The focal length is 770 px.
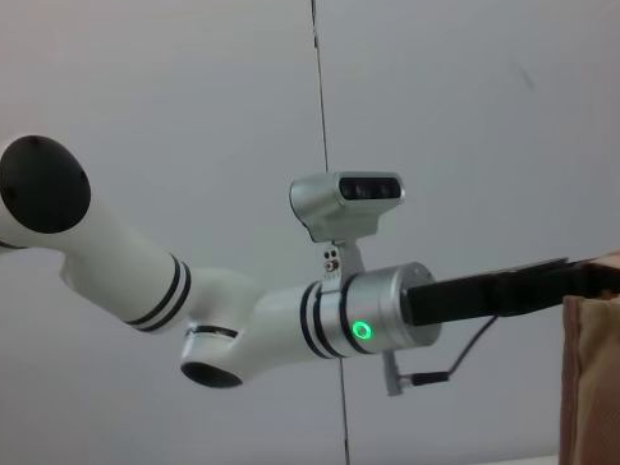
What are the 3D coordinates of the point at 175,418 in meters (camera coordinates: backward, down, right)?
(-0.853, 0.200, -0.144)

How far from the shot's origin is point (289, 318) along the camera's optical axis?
0.54m

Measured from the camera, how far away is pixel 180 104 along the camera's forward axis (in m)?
0.84

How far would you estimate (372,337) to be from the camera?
0.50 m

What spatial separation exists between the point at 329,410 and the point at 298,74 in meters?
0.37

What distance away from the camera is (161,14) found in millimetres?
833

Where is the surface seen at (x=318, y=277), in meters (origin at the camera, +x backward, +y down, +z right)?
(-0.856, 0.050, 0.010)

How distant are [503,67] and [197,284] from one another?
1.612ft

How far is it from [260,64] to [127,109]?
0.491 feet

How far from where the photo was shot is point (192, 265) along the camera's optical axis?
847 millimetres

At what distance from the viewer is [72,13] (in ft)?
2.71

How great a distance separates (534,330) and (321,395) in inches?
10.07

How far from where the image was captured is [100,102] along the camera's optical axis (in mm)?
831

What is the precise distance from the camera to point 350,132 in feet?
2.81

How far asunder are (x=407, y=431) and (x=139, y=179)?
0.41m

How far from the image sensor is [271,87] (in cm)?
84.6

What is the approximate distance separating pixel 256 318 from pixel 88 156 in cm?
36.9

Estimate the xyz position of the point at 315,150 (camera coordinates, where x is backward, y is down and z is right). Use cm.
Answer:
(-85.3, -9.1, 0.6)
